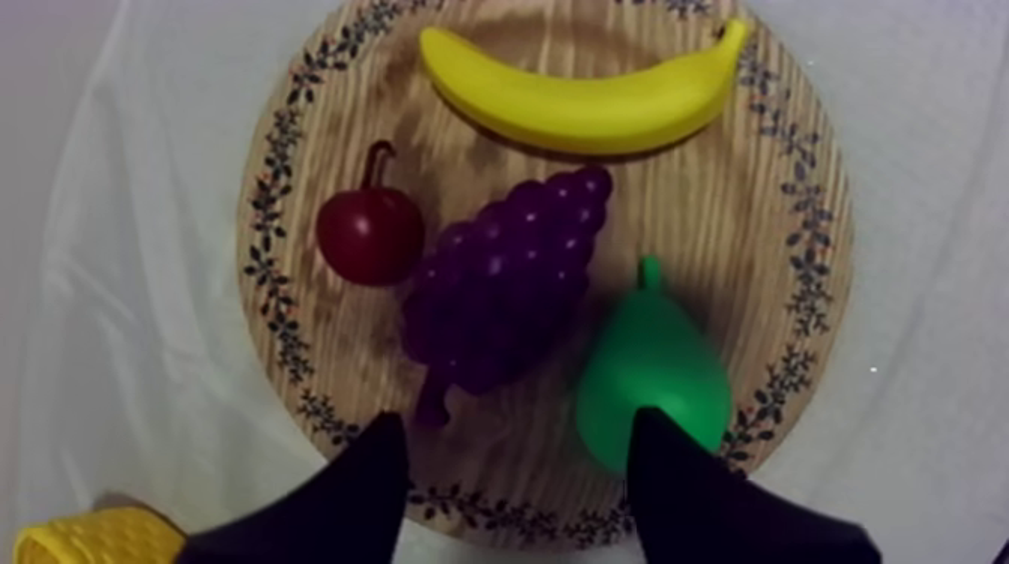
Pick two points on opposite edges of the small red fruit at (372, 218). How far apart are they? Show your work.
Real size ≈ 5.0 cm
Edges: (318, 242), (413, 201)
Apparent size = √((413 − 318)² + (242 − 201)²) = 103 px
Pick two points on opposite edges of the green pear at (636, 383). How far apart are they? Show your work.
Real size ≈ 6.9 cm
Edges: (575, 424), (707, 337)
Apparent size = √((707 − 575)² + (424 − 337)²) = 158 px
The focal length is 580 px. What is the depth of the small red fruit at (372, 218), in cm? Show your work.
Distance = focal length × real size ÷ apparent size = 580 × 5.0 ÷ 103 = 28.2 cm
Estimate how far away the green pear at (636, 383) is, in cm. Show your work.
Distance = focal length × real size ÷ apparent size = 580 × 6.9 ÷ 158 = 25.3 cm
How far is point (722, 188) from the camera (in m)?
0.265
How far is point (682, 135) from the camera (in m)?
0.249
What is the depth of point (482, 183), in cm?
29.4
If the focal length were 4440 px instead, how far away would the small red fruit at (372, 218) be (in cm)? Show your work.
Distance = focal length × real size ÷ apparent size = 4440 × 5.0 ÷ 103 = 215.5 cm
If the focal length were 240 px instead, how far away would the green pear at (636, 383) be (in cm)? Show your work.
Distance = focal length × real size ÷ apparent size = 240 × 6.9 ÷ 158 = 10.5 cm
